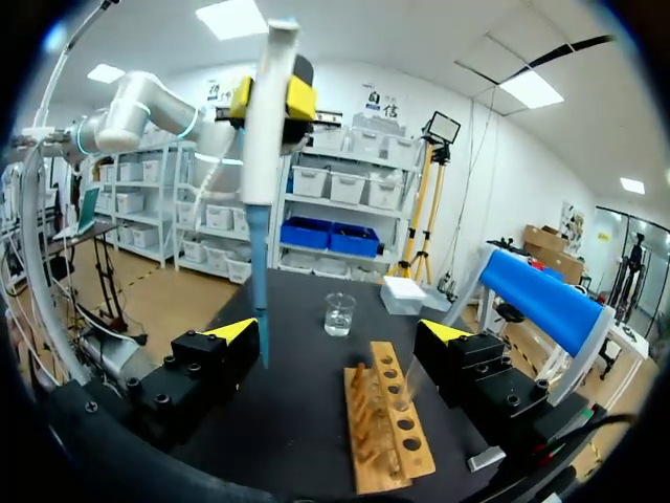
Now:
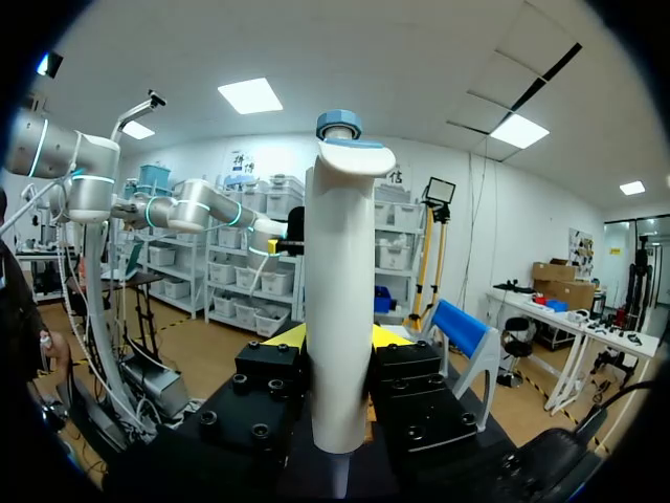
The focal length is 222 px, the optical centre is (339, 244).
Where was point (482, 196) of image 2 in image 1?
[481, 145]
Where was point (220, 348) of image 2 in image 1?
[190, 299]
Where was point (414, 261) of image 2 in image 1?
[405, 201]
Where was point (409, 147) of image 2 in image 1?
[408, 81]
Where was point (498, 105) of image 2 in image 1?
[516, 56]
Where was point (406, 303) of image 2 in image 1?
[394, 247]
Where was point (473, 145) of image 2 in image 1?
[478, 92]
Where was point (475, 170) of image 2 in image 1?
[477, 118]
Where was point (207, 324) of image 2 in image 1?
[177, 272]
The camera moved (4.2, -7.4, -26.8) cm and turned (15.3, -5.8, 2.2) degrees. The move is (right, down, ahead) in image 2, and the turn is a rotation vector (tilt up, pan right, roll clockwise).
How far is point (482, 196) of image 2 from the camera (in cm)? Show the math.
Same point in image 1: (481, 145)
Lens distortion: too large to triangulate
Depth ≈ 252.5 cm
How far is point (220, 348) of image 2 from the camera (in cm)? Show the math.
Same point in image 1: (190, 299)
Lens distortion: too large to triangulate
Depth ≈ 177.9 cm
